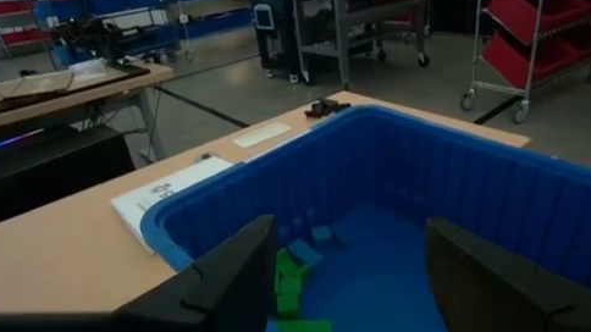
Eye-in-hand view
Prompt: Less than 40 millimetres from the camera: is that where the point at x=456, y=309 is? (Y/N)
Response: N

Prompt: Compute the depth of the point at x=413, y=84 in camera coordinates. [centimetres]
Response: About 351.0 centimetres from the camera.

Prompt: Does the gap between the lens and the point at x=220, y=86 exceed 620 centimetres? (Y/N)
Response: N

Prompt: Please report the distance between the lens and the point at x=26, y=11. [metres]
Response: It's about 5.298 metres away.

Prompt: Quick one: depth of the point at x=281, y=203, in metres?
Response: I'd say 0.607 metres.

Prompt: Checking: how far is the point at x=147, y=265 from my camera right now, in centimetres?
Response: 75.6 centimetres.

